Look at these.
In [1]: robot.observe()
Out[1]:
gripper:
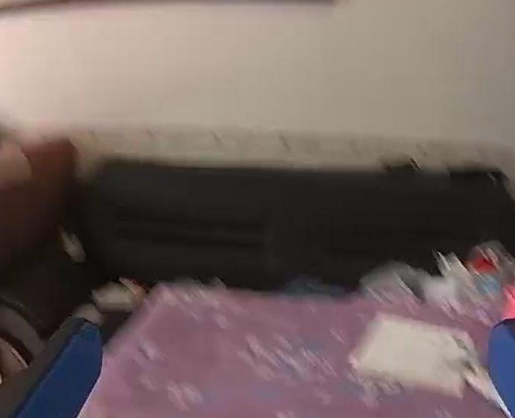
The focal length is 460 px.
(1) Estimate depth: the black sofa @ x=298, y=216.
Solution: 1.76 meters
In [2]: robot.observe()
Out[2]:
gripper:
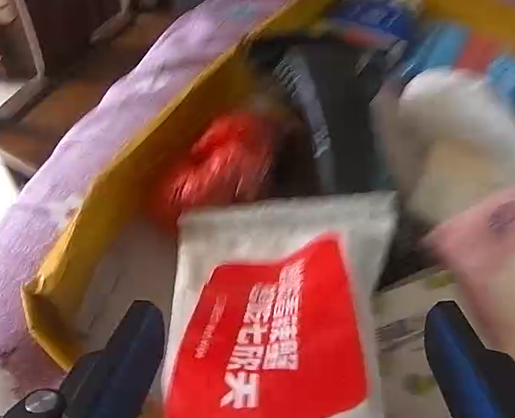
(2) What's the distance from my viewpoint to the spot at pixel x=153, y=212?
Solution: 0.18 meters
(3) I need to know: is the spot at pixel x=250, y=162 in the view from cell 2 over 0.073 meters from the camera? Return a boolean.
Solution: True
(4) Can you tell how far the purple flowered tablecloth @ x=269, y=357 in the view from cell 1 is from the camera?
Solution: 0.77 meters
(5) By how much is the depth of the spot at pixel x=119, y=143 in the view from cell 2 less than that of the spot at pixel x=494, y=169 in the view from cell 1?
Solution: 1.63 meters
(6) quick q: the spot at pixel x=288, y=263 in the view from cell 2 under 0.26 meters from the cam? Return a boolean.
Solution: True
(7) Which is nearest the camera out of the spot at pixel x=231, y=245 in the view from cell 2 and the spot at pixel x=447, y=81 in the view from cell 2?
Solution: The spot at pixel x=231, y=245 in the view from cell 2
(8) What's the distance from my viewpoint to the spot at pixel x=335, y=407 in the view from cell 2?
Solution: 0.10 meters
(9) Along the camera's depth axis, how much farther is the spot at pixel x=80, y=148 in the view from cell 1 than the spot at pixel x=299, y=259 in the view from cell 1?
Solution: 0.31 meters
